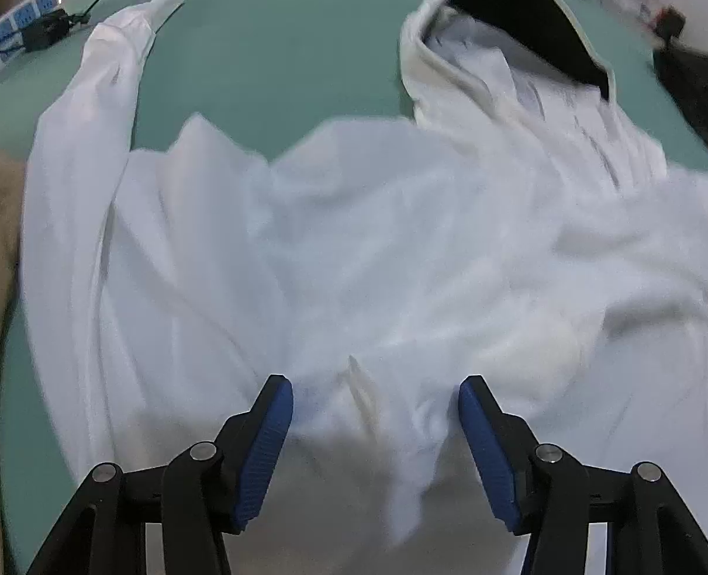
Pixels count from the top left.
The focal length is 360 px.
I need to know which of the spot at (x=210, y=84) and the spot at (x=542, y=414) is farther from the camera. the spot at (x=210, y=84)
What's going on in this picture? A two-fingered gripper with blue pads is held over a rumpled white garment spread out on a green surface.
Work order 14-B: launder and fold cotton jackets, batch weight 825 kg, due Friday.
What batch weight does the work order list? The work order lists a batch weight of 825 kg.
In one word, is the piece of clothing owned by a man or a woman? Unknown
Which would the camera see as farther away: the point at (x=275, y=41) or the large white hooded garment at (x=380, y=257)? the point at (x=275, y=41)
Give me the range from the camera to the spot at (x=225, y=358). (in centimeters) No need to be exact. roughly 11 cm
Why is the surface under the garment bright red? It's green, not red.
